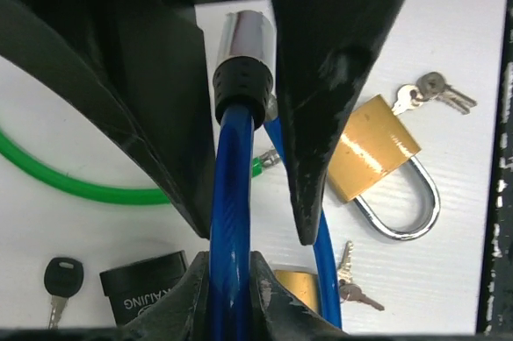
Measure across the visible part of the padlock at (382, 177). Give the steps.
Real span ≈ 6.0 cm
Endpoints: (351, 201), (420, 149)
Span in the image = √((420 - 351)² + (201 - 149)²) = 86 px
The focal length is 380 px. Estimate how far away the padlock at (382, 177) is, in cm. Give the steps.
Distance from the camera = focal length · real span / span in the image = 380 · 6.0 / 86 = 26.5 cm
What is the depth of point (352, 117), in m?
0.265
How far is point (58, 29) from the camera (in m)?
0.064
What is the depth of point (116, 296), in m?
0.246
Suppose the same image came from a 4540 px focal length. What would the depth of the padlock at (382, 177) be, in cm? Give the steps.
Distance from the camera = focal length · real span / span in the image = 4540 · 6.0 / 86 = 316.7 cm
